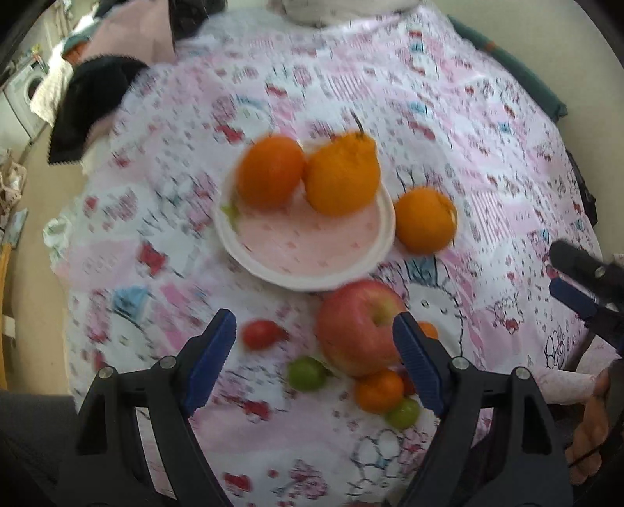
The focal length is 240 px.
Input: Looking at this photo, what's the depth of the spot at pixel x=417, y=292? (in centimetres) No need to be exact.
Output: 25 cm.
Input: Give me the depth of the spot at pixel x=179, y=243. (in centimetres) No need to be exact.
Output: Close to 23 cm.
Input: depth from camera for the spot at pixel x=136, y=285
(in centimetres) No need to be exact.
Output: It's 20 cm away.
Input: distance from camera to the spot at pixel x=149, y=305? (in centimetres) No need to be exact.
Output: The camera is 19 cm from the spot at pixel x=149, y=305.
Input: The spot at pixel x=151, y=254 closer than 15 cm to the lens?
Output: No.
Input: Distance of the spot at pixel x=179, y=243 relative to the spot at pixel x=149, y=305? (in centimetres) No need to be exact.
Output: Around 8 cm.
